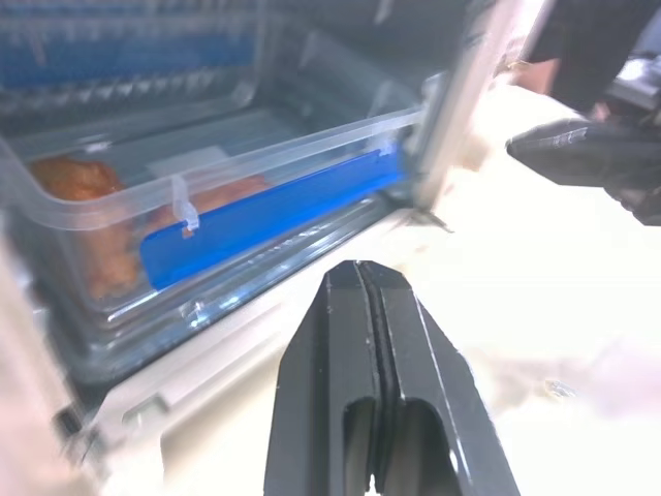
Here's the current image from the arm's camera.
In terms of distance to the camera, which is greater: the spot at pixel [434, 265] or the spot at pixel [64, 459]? the spot at pixel [434, 265]
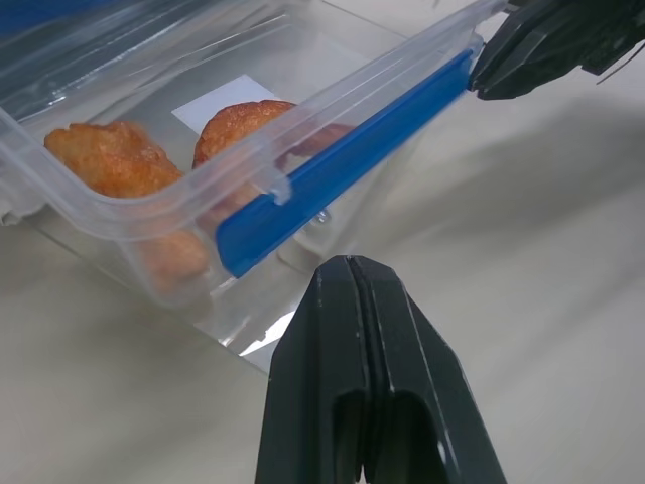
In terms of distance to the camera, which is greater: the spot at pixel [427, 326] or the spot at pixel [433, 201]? the spot at pixel [433, 201]
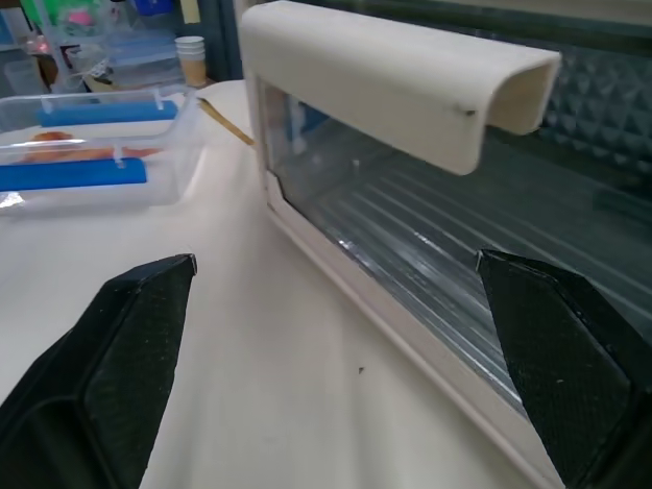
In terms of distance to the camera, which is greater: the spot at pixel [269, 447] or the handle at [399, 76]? the spot at pixel [269, 447]
